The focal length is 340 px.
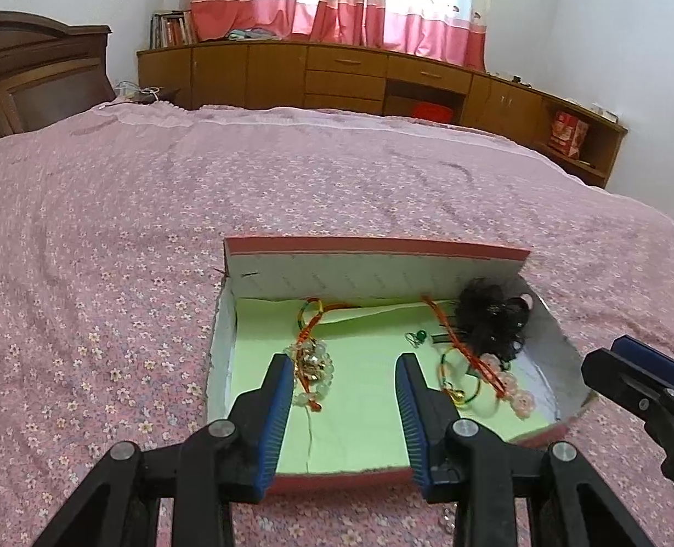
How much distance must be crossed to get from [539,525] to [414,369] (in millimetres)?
63

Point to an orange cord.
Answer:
(305, 332)

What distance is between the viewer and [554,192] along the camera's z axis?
0.541m

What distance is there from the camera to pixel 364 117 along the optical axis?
3.685 ft

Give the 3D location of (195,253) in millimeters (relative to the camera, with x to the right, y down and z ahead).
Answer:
(-159, -23, 355)

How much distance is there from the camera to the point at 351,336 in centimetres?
28.7

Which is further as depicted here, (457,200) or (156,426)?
(457,200)

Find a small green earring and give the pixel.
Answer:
[419,337]

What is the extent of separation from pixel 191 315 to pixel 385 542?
244 millimetres

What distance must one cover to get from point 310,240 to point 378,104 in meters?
2.082

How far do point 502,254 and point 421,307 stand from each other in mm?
90

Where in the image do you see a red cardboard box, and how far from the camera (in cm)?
[374,251], 26.6 cm

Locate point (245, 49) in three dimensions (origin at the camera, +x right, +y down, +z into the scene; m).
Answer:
(-0.569, -1.397, 1.709)

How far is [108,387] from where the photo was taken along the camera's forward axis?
8.17 inches

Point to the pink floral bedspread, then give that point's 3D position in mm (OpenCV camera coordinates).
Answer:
(128, 262), at (-236, -14, 328)

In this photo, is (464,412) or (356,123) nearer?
(464,412)

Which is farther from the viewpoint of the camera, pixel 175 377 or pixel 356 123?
pixel 356 123

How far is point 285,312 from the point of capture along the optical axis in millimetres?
286

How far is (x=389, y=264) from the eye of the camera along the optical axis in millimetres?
277

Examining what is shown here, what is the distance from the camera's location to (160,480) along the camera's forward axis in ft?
0.201

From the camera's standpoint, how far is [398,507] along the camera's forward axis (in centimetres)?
17.2
